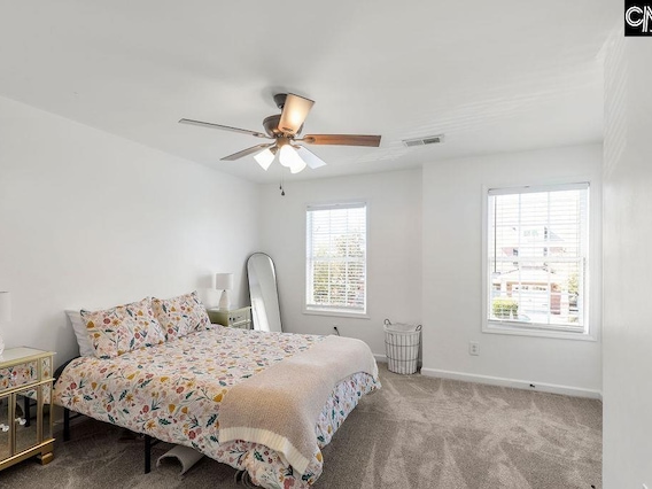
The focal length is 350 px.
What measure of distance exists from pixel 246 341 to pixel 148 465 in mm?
1175

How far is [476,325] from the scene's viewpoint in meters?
3.88

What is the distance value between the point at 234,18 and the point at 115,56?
2.74 feet

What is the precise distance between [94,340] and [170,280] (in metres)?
1.20

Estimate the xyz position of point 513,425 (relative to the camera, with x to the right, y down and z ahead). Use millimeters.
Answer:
(1560, 1503, 2869)

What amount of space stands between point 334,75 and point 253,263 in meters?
3.44

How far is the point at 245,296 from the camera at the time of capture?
504 cm

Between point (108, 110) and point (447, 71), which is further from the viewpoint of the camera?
point (108, 110)

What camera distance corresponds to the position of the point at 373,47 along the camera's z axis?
187 cm

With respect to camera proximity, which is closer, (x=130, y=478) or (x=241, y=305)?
(x=130, y=478)

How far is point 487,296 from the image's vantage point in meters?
3.85

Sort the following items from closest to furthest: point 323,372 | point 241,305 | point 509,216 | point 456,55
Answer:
1. point 456,55
2. point 323,372
3. point 509,216
4. point 241,305

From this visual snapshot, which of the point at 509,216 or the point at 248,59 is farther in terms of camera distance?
the point at 509,216

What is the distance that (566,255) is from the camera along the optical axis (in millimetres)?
3564

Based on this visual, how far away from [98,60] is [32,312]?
1953mm

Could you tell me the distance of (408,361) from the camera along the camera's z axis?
4.11 m

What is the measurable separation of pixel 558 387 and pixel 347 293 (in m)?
2.60

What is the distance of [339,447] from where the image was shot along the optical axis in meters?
2.54

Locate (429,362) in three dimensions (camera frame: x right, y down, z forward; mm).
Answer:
(1229, 1392, 4082)

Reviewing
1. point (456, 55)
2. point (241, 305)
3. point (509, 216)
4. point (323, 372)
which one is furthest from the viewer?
point (241, 305)

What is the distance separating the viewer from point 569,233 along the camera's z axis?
3.56m

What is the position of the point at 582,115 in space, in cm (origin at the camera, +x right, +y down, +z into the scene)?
(204, -102, 274)

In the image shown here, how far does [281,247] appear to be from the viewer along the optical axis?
5.28m
